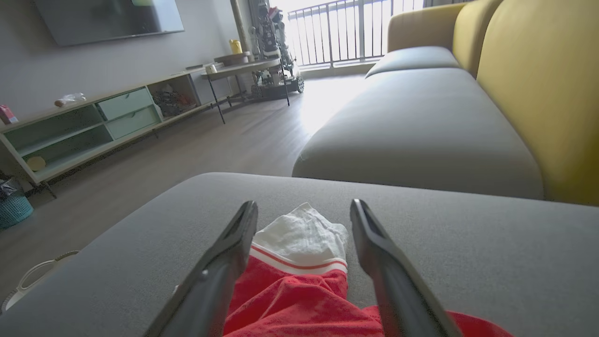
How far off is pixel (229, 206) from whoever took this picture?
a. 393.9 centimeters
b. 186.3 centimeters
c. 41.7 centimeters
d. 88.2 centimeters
c
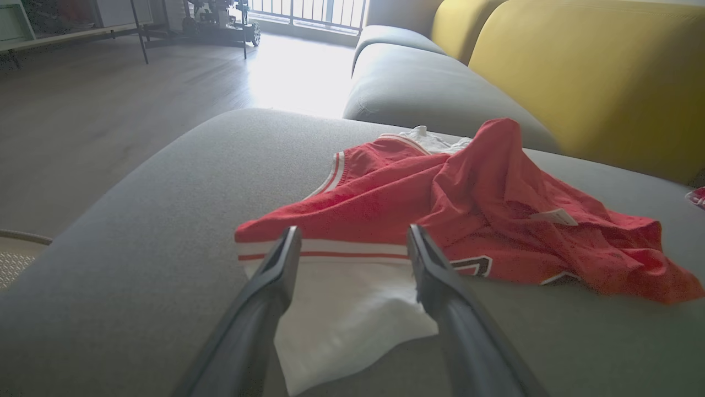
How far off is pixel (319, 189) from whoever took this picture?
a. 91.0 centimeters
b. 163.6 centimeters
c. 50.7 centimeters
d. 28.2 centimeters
d
